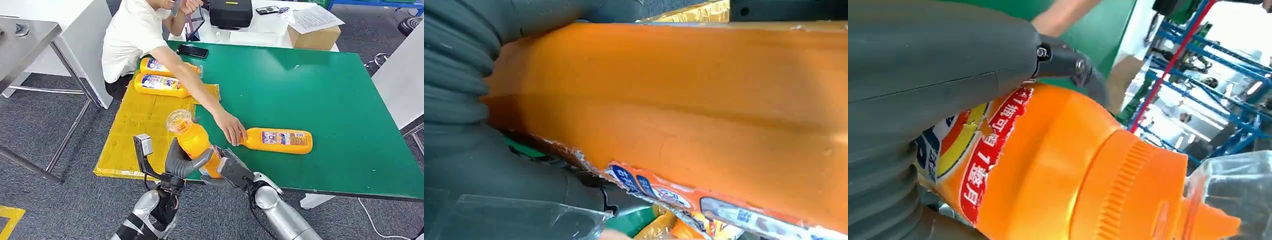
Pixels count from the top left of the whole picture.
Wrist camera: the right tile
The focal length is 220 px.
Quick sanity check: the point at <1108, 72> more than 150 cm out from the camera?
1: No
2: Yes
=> 1: No
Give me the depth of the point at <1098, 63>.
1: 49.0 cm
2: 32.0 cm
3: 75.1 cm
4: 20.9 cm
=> 3: 75.1 cm
